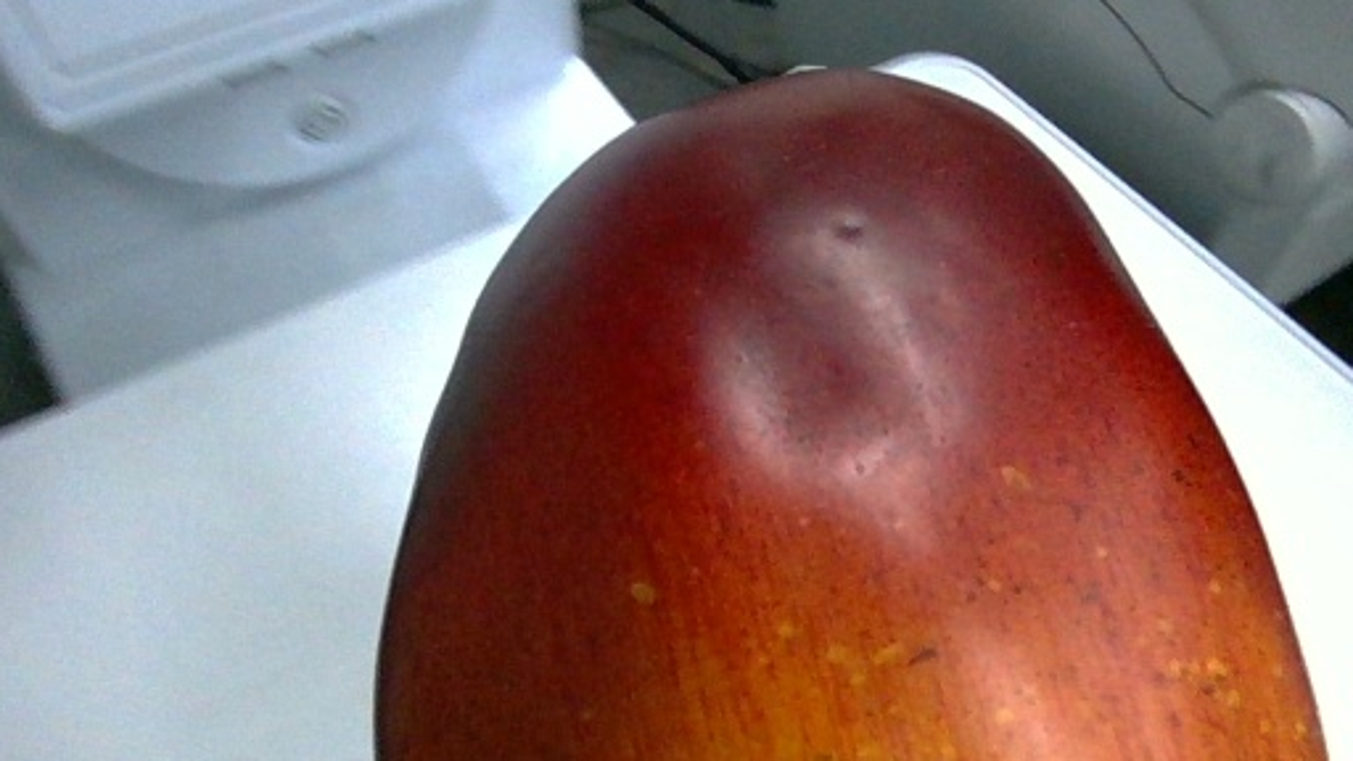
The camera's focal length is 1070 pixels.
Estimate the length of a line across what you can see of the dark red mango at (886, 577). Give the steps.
Physical span ≈ 5.8 cm
Opposite edges: (395, 577), (1275, 577)
Span in the image = 1275 − 395 = 880 px
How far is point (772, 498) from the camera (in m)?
0.063
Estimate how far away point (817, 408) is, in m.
0.064
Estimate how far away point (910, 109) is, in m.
0.079
